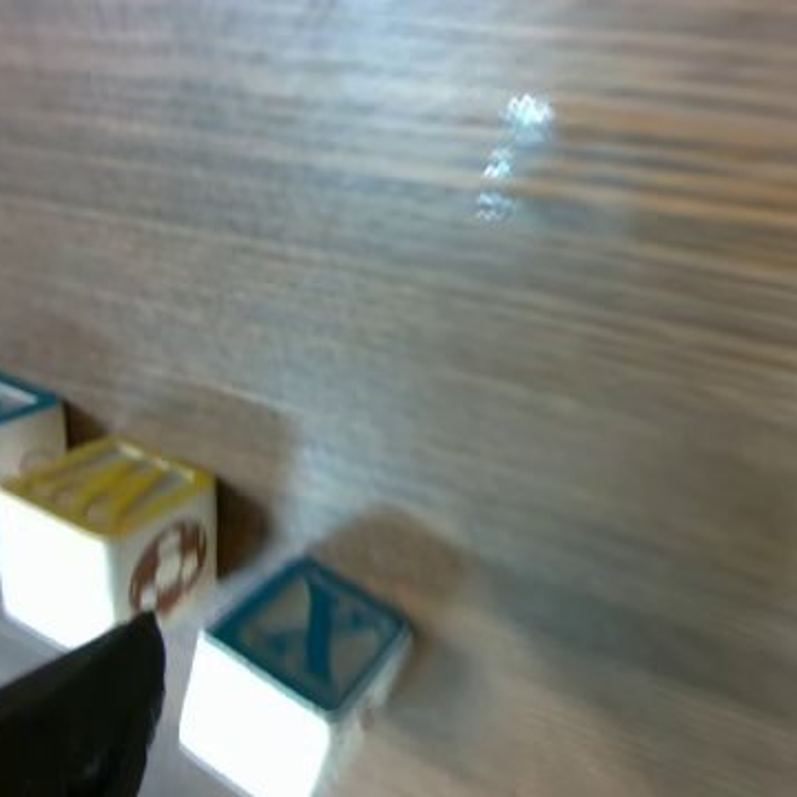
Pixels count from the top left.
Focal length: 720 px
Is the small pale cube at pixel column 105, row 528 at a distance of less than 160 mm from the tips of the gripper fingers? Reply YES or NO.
YES

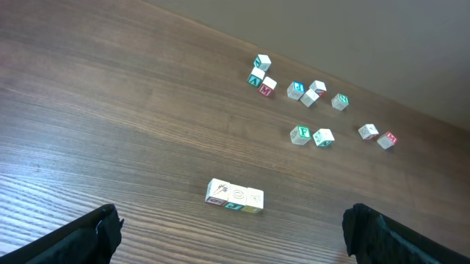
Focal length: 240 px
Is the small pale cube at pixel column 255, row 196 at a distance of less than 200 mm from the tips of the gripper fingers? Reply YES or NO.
NO

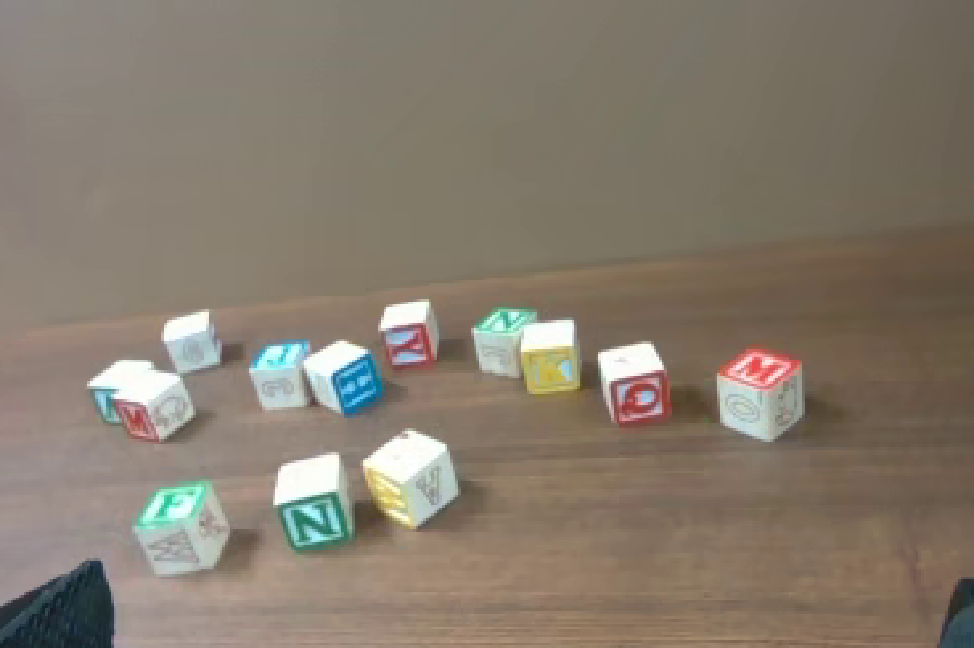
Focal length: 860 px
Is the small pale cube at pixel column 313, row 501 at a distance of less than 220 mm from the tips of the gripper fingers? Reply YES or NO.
NO

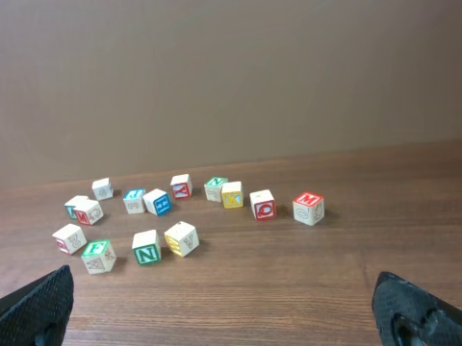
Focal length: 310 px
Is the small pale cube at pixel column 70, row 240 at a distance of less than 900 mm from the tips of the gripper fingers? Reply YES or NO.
YES

